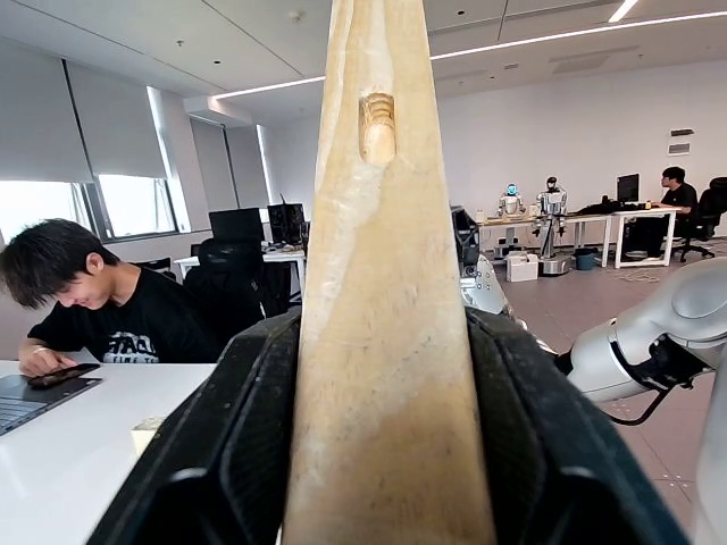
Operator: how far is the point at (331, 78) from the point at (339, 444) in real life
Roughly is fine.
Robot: 0.10m.
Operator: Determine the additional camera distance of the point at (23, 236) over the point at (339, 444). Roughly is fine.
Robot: 0.71m.
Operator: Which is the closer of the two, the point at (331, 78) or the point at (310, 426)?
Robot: The point at (310, 426).
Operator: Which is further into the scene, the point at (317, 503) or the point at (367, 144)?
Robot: The point at (367, 144).
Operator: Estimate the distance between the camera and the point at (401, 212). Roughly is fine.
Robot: 0.08m.
